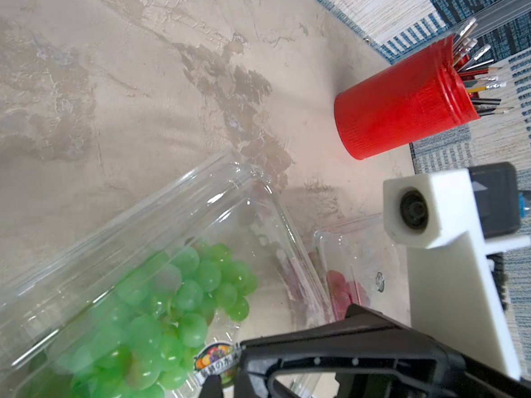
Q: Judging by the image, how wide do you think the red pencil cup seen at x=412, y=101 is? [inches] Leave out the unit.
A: 3.9
